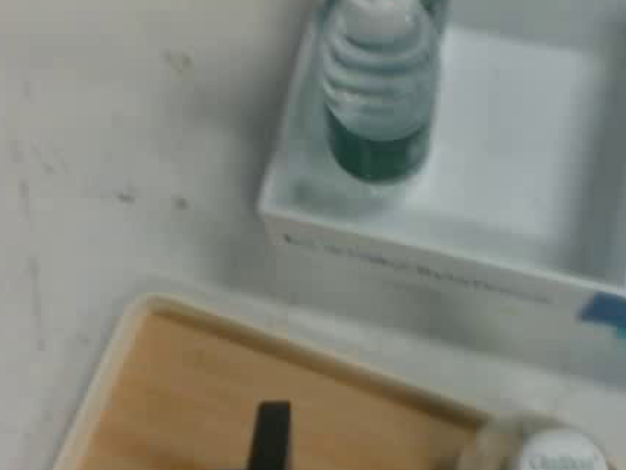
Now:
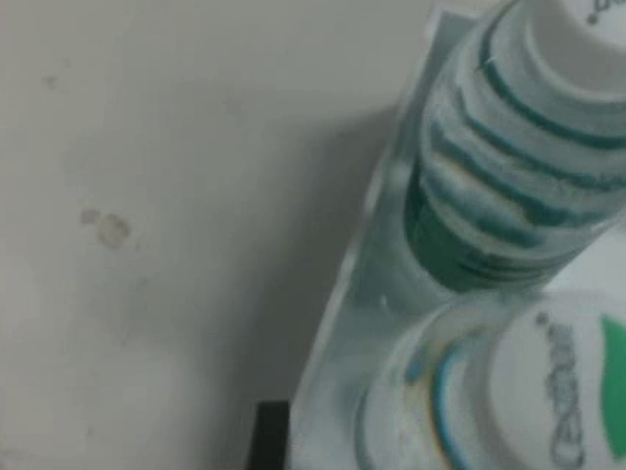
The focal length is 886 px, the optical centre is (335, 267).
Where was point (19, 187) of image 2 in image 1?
[129, 45]
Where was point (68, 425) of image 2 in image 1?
[168, 172]
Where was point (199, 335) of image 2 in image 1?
[240, 117]
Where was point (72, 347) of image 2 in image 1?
[167, 130]
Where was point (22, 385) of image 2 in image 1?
[140, 152]
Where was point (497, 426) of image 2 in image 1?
out of view
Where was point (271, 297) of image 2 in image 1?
[280, 93]
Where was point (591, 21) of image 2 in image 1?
out of view
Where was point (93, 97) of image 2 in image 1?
out of view
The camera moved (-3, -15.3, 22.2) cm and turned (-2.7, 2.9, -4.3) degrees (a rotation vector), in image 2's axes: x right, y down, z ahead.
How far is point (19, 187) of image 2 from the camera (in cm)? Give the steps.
Same point in image 1: (129, 45)
Lens distortion: small
Corrected for the turn = (129, 45) rotated by (2.7, -2.9, 4.3) degrees = (97, -20)
Shift in y = -20 − 187 = -207 px
Pixels from centre = -20 − 267 = -287 px
Depth = (focal length × move down − pixels from centre × move ahead) / shift = (886 × (-15.3) − (-287) × 22.2) / (-207) = (-13555.8 − (-6371.4)) / (-207) = -7184.4 / (-207) = 34.7 cm
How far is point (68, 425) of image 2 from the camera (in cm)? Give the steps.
Same point in image 1: (168, 172)
Lens distortion: small
Corrected for the turn = (168, 172) rotated by (2.7, -2.9, 4.3) degrees = (129, 114)
Shift in y = 114 − 425 = -311 px
Pixels from centre = 114 − 267 = -153 px
Depth = (focal length × move down − pixels from centre × move ahead) / shift = (886 × (-15.3) − (-153) × 22.2) / (-311) = (-13555.8 − (-3396.6)) / (-311) = -10159.2 / (-311) = 32.7 cm
